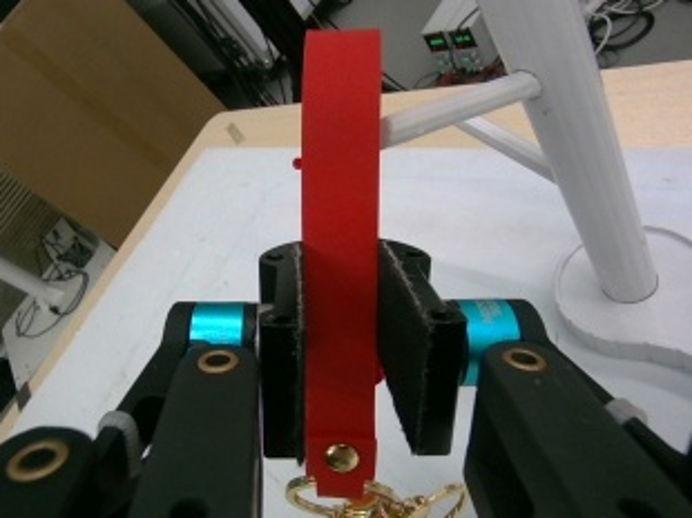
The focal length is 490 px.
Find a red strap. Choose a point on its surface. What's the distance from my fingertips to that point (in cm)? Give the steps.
Where the fingertips would meet: pixel (328, 293), depth ≈ 11.2 cm
Red strap: pixel (340, 59), depth ≈ 9.6 cm
Forward = object depth − fingertip depth = 9.6 − 11.2 = -1.6 cm
Right of the fingertips ≈ 0.1 cm
Down from the fingertips ≈ -4.7 cm
Total distance = √(forward² + right² + down²) = √((-1.6)² + 0.1² + (-4.7)²) = 5.0 cm
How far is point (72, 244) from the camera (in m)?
2.024
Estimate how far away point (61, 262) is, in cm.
206.3
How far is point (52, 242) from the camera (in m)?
2.119
